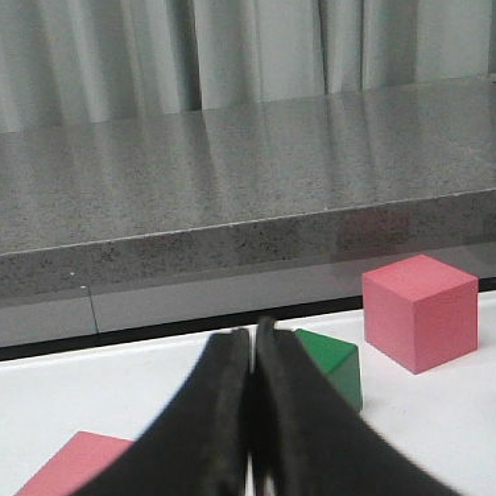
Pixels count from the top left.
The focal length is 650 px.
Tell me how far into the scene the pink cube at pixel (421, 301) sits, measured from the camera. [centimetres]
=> 45.6
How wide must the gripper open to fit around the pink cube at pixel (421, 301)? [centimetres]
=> 8.2
